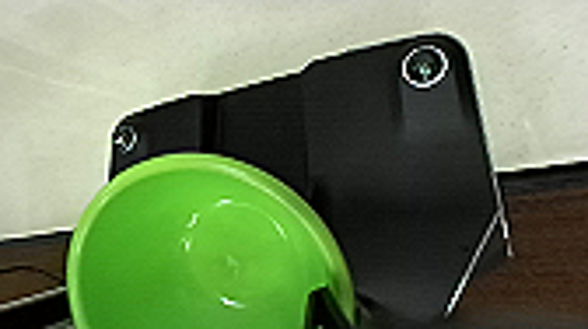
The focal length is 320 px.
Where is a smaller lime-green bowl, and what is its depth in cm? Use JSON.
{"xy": [211, 253], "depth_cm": 17.2}
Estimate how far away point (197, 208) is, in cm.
17.1
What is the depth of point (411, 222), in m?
0.39
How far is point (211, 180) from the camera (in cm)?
15.8
